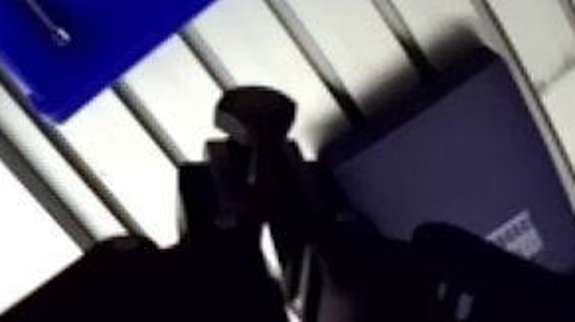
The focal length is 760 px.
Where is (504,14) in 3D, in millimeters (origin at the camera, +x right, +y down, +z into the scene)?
(133, -84, 438)

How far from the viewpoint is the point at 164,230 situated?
46.3 centimetres

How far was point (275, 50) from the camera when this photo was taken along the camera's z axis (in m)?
0.43

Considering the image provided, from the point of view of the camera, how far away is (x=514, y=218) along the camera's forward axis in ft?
1.59

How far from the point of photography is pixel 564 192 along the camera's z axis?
47.4cm

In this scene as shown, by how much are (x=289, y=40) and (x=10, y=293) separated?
0.23 m

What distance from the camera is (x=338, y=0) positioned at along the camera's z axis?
42.1 cm

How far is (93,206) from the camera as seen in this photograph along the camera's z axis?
0.45 metres

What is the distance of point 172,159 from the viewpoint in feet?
1.48

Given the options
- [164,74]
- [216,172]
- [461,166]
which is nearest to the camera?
[216,172]

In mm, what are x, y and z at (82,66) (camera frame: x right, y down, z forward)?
(-104, -48, 375)

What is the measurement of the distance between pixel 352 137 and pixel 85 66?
0.16 m

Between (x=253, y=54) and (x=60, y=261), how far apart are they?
173 mm

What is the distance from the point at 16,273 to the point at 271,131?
1.079 ft

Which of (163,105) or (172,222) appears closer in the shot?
(163,105)

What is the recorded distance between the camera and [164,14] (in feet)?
1.14

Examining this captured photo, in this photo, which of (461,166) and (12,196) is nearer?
(12,196)

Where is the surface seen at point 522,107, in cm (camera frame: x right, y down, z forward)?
(14.0, -2.9, 43.2)

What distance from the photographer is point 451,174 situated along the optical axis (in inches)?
18.08

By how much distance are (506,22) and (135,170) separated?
241 mm

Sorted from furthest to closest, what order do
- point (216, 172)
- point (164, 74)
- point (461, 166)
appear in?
point (461, 166) → point (164, 74) → point (216, 172)

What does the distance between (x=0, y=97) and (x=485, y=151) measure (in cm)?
29.1

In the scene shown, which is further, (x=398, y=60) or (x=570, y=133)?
(x=570, y=133)
